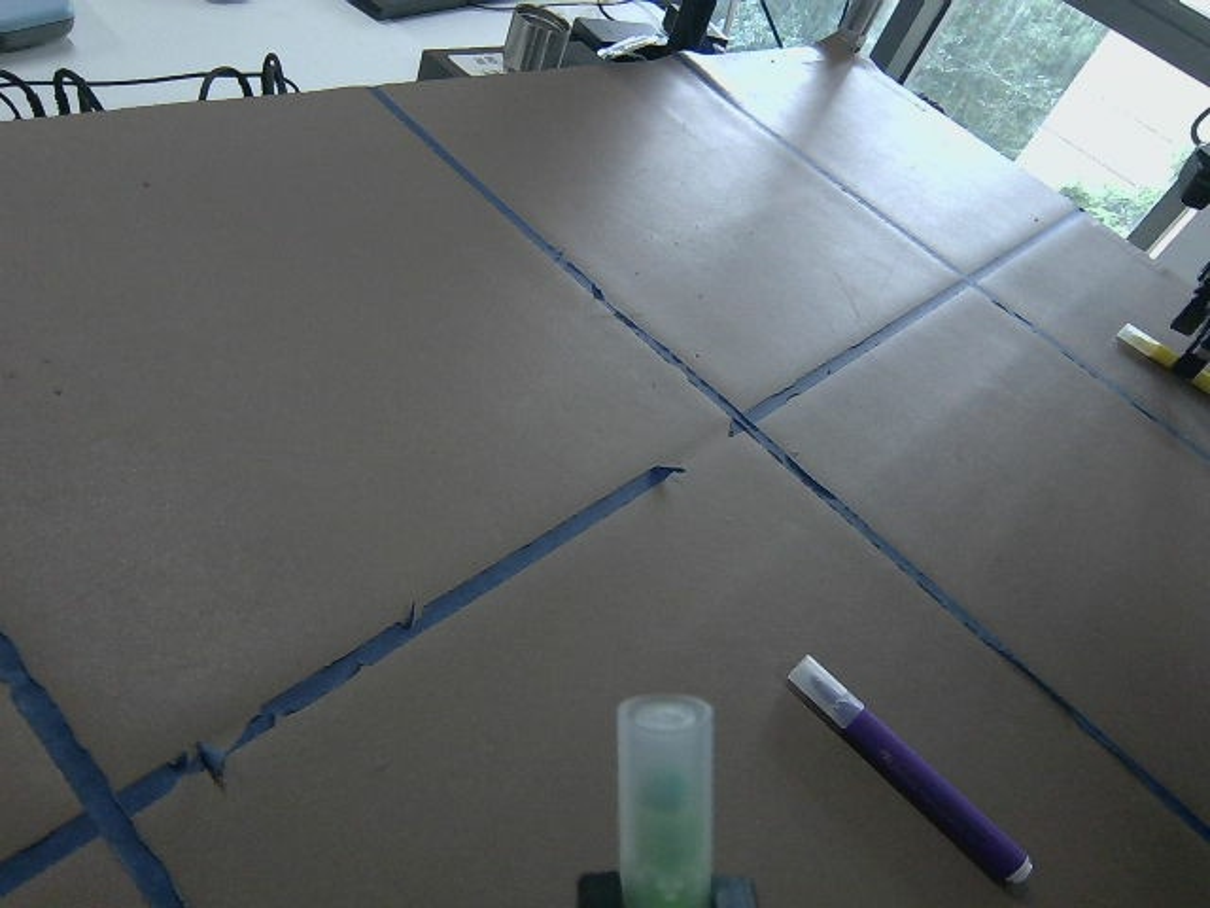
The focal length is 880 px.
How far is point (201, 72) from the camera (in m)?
0.797
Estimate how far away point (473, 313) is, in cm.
53.8
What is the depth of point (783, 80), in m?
1.037
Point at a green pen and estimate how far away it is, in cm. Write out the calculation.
Location: (664, 797)
Endpoints: (617, 801), (713, 801)
Size in pixels = 713 - 617 = 96 px
True size ≈ 1.8 cm
Distance = focal length * true size / size in pixels = 880 * 1.8 / 96 = 16.5 cm
